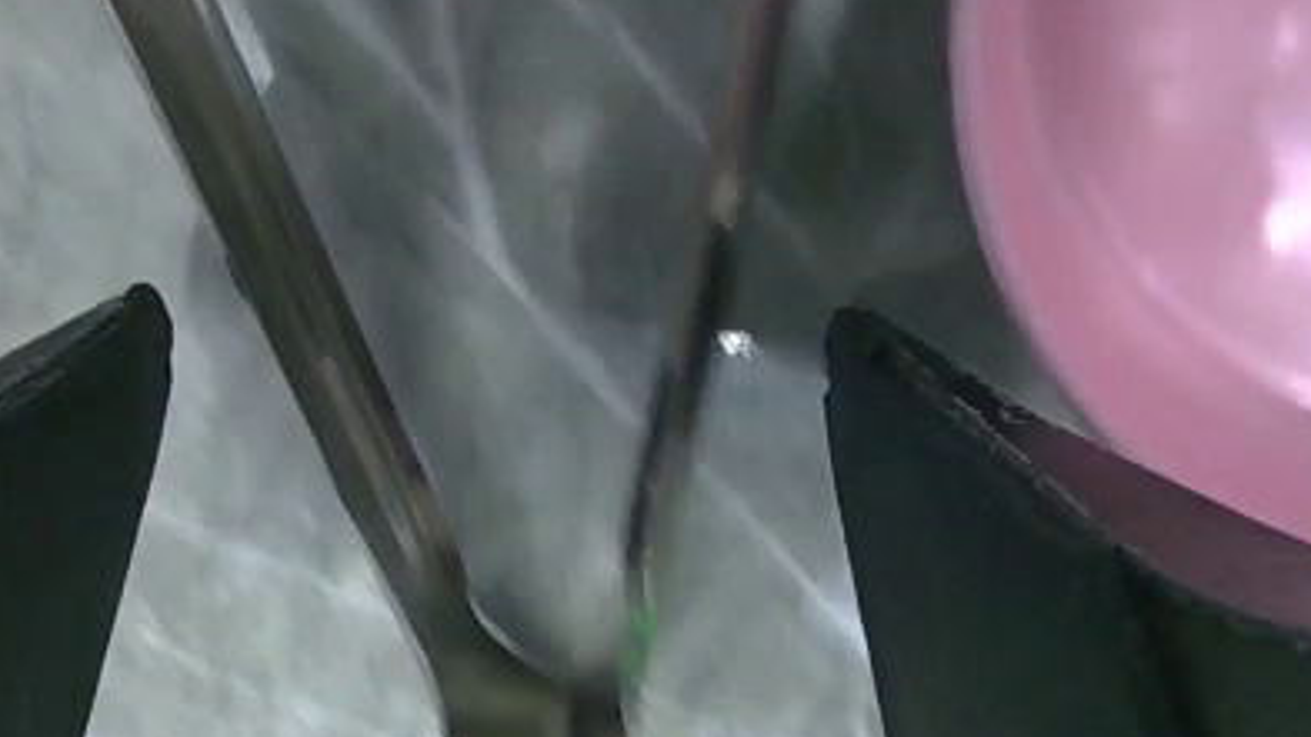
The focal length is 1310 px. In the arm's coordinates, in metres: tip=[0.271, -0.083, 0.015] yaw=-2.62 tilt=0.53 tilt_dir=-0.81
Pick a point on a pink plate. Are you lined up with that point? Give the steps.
Pink plate: at (1289, 35)
Spot straight below the gripper: (506, 303)
Error right in the image ≈ 0.077 m
Error up in the image ≈ 0.039 m
Image right, in the arm's axes = (cos(yaw), sin(yaw)) = (cos(-2.62), sin(-2.62)) = (-0.867, -0.498)
Image up, in the arm's axes = (-sin(yaw), cos(yaw)) = (0.498, -0.867)
Move = error right * image right + error up * image up = 0.077 * (-0.867, -0.498) + 0.039 * (0.498, -0.867) = (-0.047, -0.072) m
Goal = tip + move = (0.271, -0.083) + (-0.047, -0.072) = (0.224, -0.155) m
Distance to move = sqrt((-0.047)^2 + (-0.072)^2) = 0.086 m
Lined up (within 0.02 m)? 0.086 >= 0.02, so no
